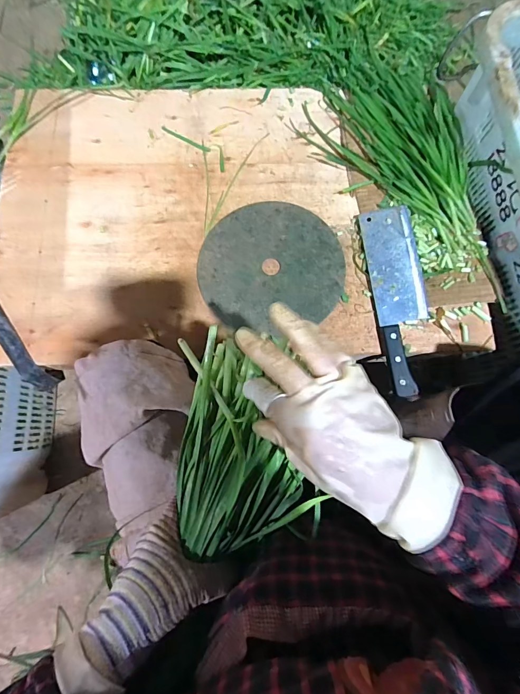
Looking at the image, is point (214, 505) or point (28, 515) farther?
point (28, 515)

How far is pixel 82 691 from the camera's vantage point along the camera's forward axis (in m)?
0.243

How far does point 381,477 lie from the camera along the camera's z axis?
0.784ft

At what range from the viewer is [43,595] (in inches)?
25.05

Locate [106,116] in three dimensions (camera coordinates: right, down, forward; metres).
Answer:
(-0.244, -0.367, 0.549)

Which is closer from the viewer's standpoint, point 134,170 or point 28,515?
point 134,170

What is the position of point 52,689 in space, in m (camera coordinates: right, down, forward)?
(-0.140, 0.230, 0.243)

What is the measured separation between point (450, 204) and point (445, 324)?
170 millimetres

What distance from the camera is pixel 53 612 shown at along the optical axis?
62.7 centimetres

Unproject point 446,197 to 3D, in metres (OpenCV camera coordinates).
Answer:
(0.268, -0.215, 0.485)

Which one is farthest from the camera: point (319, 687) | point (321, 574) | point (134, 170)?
point (134, 170)

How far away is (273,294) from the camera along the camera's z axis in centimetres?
49.8

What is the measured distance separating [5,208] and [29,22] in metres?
0.728

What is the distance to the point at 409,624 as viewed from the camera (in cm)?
26.5

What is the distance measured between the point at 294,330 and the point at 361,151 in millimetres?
418

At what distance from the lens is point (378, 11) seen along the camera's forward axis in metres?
0.773

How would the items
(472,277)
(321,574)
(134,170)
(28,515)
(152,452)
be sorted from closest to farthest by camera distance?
(321,574)
(152,452)
(472,277)
(134,170)
(28,515)

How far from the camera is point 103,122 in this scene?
54.7 cm

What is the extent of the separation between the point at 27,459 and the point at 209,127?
623 millimetres

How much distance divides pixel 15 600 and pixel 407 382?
0.770m

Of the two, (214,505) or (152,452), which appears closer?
(214,505)

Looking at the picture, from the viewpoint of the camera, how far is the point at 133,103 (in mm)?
556

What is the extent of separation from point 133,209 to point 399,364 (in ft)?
1.469
